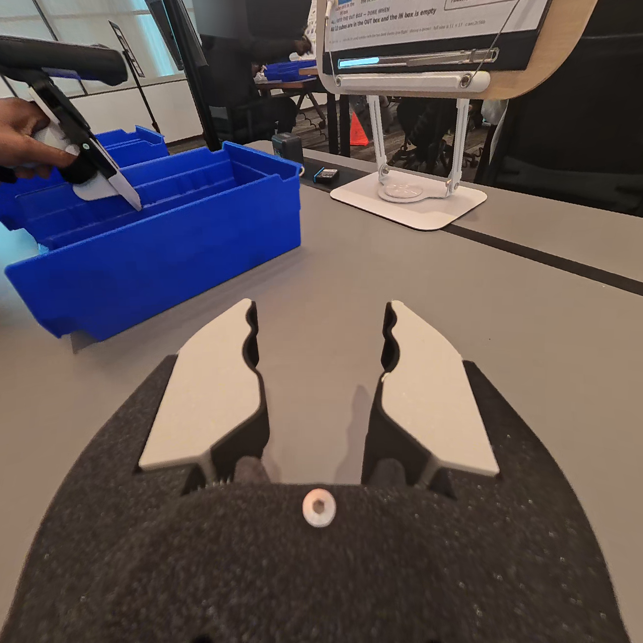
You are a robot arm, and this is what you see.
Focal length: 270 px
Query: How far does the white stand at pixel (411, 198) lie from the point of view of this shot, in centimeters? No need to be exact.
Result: 44 centimeters
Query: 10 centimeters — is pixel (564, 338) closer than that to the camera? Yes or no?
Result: No
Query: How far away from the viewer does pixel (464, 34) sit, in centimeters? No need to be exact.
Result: 27 centimeters
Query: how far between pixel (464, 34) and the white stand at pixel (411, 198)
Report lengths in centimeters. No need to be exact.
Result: 19 centimeters
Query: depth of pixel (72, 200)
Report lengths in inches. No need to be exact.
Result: 14 inches
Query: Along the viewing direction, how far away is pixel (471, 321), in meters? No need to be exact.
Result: 0.26 meters
